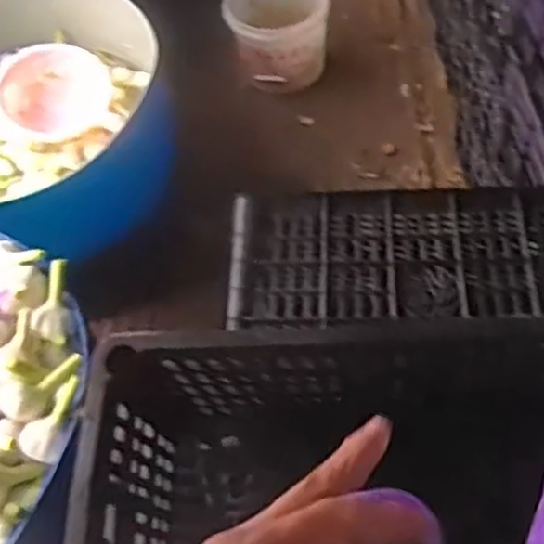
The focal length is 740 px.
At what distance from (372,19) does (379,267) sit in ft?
4.631

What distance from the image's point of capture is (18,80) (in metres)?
1.539

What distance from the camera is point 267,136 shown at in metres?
1.762

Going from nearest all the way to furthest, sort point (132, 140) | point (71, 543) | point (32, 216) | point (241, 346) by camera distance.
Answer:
1. point (71, 543)
2. point (241, 346)
3. point (32, 216)
4. point (132, 140)

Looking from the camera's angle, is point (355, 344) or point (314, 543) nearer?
point (314, 543)

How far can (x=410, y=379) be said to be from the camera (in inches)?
25.43

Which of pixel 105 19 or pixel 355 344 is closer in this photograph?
pixel 355 344

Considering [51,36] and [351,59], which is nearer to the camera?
[51,36]

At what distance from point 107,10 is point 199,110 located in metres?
0.303

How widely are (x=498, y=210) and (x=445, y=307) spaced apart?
0.141 meters

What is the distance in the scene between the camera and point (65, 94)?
5.099 ft

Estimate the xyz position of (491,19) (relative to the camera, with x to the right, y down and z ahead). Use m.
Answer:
(0.397, -0.456, 1.280)

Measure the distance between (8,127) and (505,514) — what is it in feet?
4.124

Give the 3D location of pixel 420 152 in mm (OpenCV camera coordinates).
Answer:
(361, -289, 1756)

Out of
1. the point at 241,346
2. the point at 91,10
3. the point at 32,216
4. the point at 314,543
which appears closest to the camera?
the point at 314,543

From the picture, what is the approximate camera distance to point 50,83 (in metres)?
1.556

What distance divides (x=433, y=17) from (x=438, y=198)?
4.254 ft

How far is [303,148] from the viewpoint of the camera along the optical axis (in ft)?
5.795

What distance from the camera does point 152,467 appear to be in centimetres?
66.4

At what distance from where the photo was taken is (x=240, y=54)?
5.811ft

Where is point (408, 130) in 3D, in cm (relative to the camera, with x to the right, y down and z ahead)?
(34.0, -35.1, 179.6)

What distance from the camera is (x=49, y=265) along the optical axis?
98.9 centimetres

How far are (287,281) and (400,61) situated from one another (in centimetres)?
129.5
